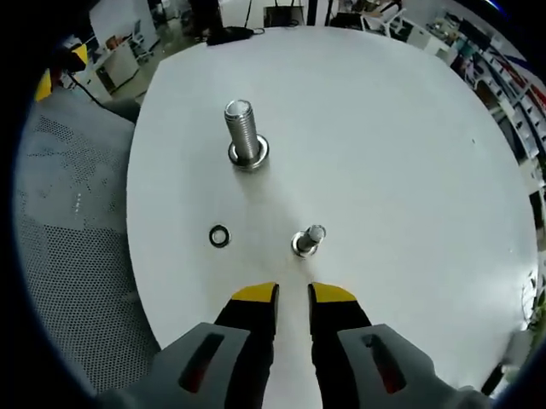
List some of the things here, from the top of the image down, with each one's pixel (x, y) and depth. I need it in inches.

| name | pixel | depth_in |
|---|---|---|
| silver metal bolt | [247, 150] | 5.4 |
| small metal ring | [264, 151] | 6.0 |

